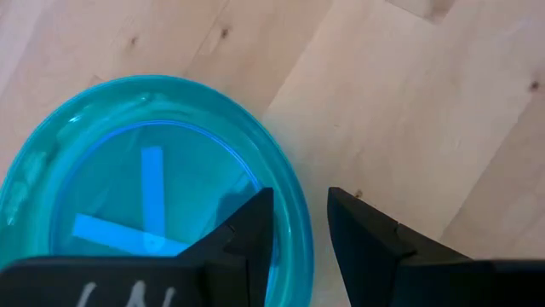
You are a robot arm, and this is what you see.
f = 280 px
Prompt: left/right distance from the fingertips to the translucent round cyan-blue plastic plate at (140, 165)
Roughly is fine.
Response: 8 cm to the left, approximately.

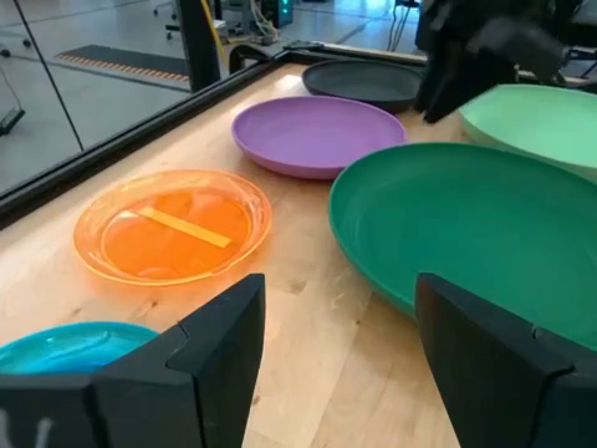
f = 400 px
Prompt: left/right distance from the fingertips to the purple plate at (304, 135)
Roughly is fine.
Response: 1 cm to the left, approximately.

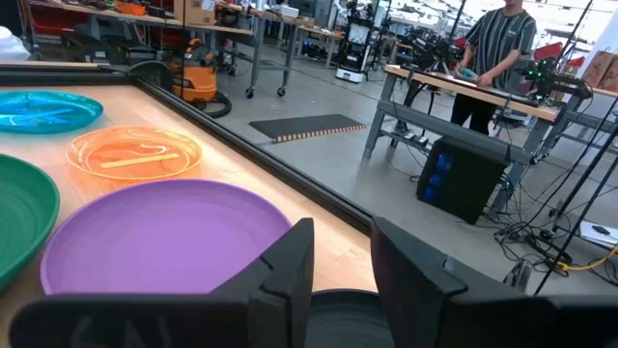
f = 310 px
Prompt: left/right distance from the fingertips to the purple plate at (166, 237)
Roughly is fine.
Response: 15 cm to the left, approximately.

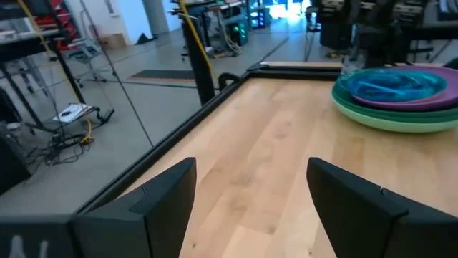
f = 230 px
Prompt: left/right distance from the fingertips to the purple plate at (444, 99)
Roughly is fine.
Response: 33 cm to the right, approximately.

